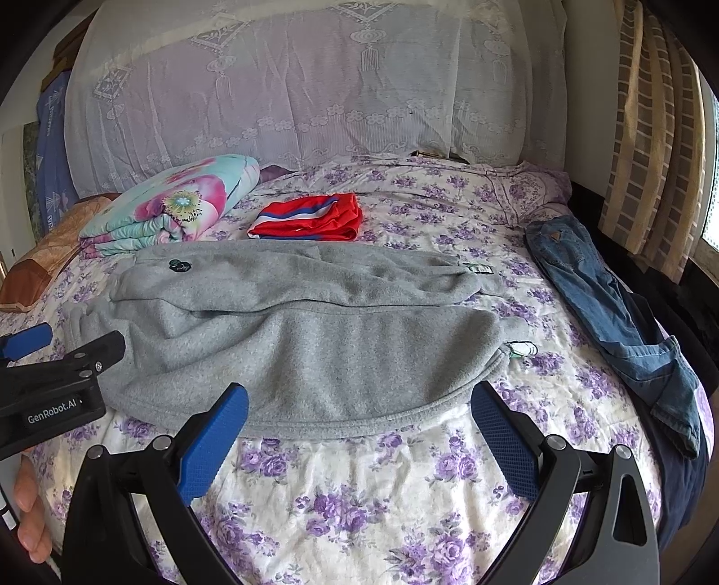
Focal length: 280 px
Q: Say the depth of the surface at (365, 542). I need it in millimetres.
A: around 145 millimeters
Q: From this vantage point, how far off is the surface at (305, 492) in millimetres?
A: around 175 millimeters
Q: The surface at (566, 188) further away than the surface at (422, 240)?
A: yes
